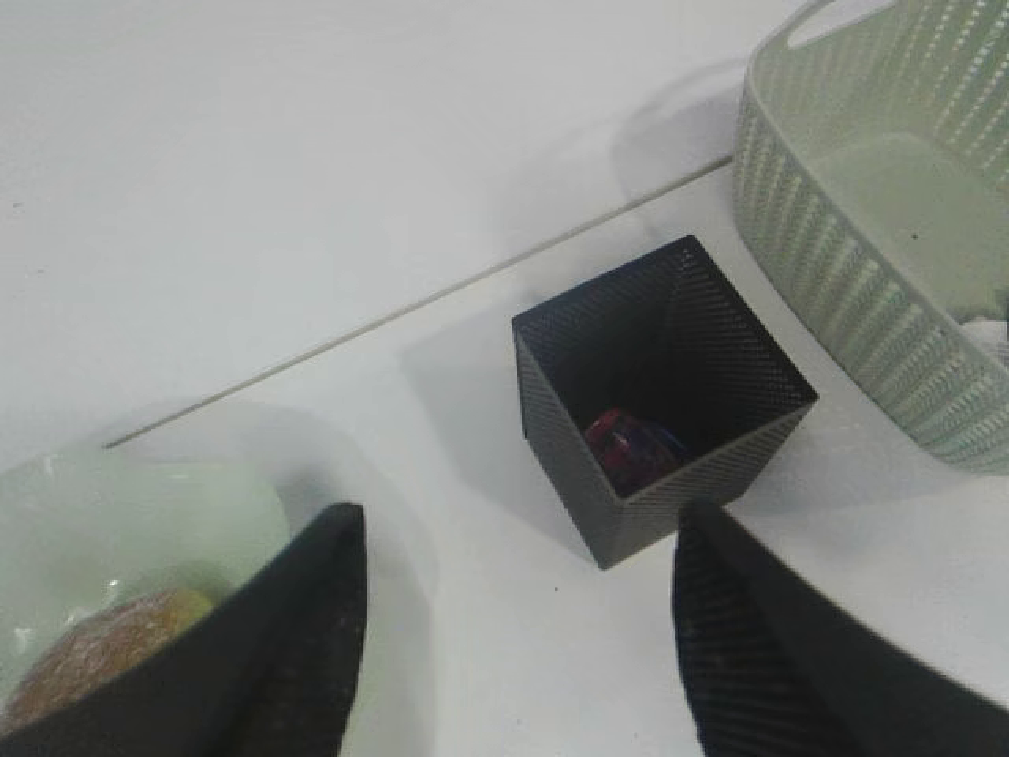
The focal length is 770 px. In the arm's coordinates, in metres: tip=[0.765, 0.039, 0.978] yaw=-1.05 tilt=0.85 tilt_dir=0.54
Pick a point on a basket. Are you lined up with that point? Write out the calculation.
Basket: pixel (871, 201)
Spot straight below the gripper: (524, 681)
Gap right in the image ≈ 0.177 m
Gap up in the image ≈ 0.226 m
Image right, in the arm's axes = (cos(yaw), sin(yaw)) = (cos(-1.05), sin(-1.05)) = (0.498, -0.867)
Image up, in the arm's axes = (-sin(yaw), cos(yaw)) = (0.867, 0.498)
Move = gap right × image right + gap up × image up = 0.177 × (0.498, -0.867) + 0.226 × (0.867, 0.498) = (0.284, -0.041) m
Goal = tip + move = (0.765, 0.039) + (0.284, -0.041) = (1.049, -0.002) m
Distance to move = √(0.284² + (-0.041)²) = 0.287 m
Lined up (within 0.02 m)? 0.287 ≥ 0.02, so no
